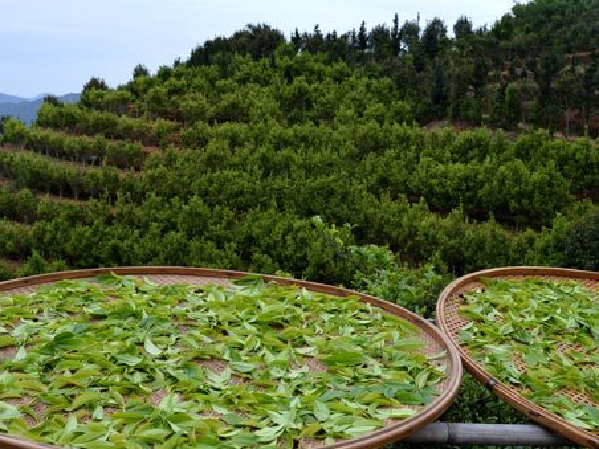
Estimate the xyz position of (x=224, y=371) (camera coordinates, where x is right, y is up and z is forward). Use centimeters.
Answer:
(-16, -32, 141)

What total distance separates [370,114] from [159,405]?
7903 mm

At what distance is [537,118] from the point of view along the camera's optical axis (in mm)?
7982

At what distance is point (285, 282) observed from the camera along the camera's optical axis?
79.8 inches

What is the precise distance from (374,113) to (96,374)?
307 inches

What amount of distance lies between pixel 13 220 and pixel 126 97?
2.73 meters

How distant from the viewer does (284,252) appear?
606 centimetres

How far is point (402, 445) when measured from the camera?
2.01 meters

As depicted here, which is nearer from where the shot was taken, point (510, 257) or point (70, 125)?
point (510, 257)

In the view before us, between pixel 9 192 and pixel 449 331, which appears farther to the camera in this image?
pixel 9 192

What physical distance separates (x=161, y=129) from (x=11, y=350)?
28.8ft

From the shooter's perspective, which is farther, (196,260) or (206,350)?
(196,260)

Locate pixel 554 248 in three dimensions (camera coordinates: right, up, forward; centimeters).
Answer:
(209, -20, 539)

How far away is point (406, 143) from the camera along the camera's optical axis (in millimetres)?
7985

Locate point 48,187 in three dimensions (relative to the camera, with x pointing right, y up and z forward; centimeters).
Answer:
(-385, 56, 1015)

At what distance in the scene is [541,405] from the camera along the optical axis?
1.41 m

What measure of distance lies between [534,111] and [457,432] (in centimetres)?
724

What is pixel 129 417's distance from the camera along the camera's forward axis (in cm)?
120

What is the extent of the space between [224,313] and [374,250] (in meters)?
2.36

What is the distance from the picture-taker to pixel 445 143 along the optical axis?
777 centimetres

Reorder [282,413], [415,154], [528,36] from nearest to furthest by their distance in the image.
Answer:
[282,413]
[415,154]
[528,36]

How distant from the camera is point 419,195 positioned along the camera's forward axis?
7.10 meters

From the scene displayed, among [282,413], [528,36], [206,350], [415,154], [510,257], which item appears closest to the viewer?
[282,413]
